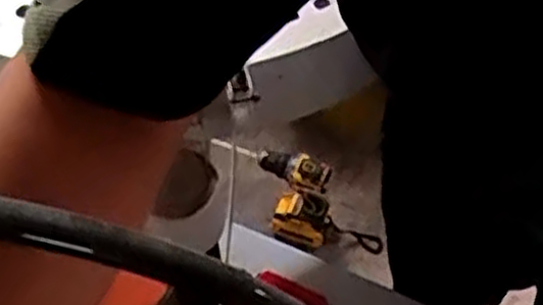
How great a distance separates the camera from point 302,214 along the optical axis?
5.240 ft

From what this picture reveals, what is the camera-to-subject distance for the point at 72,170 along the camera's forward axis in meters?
0.377

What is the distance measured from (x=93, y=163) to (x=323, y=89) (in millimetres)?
361

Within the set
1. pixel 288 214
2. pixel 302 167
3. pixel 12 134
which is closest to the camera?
pixel 12 134

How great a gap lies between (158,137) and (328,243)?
1279 millimetres

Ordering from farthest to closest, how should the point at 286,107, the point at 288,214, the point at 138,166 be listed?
1. the point at 288,214
2. the point at 286,107
3. the point at 138,166

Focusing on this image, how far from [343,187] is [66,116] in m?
1.348

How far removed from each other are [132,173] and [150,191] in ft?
0.057

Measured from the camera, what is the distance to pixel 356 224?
1.712m

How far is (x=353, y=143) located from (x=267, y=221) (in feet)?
0.832

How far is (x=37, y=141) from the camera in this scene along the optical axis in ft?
1.188

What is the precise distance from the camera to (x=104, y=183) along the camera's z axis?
1.280ft

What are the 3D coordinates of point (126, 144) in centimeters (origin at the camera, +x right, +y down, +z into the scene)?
(-7.1, -0.4, 38.6)

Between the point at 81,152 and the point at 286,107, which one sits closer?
the point at 81,152

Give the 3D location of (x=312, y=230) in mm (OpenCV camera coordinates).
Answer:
(85, 160, 1598)

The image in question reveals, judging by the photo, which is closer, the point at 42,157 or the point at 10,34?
the point at 42,157

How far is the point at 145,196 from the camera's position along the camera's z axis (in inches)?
16.11

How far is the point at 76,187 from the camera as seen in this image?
1.252ft

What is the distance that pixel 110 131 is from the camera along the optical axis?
37.8 centimetres

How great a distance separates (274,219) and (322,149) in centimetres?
18.2

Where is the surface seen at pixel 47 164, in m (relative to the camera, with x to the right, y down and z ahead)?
(-0.104, 0.006, 0.368)

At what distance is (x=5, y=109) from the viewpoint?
36.4 centimetres

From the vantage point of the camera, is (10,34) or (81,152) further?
(10,34)
